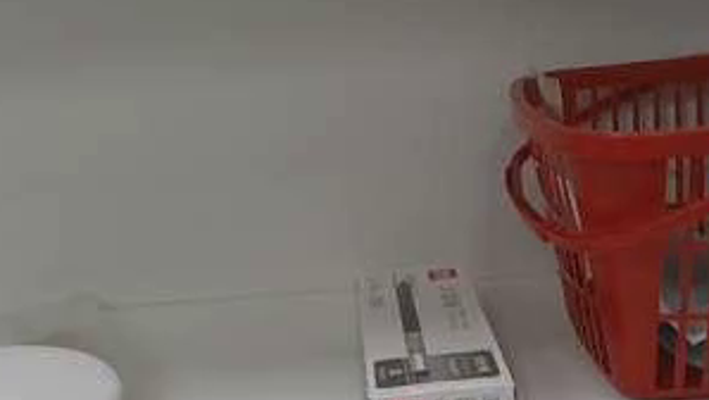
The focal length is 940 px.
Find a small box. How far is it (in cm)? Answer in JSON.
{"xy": [436, 365], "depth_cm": 38.6}
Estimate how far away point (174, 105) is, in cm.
50.8
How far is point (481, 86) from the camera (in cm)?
49.8
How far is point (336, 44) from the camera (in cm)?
49.3
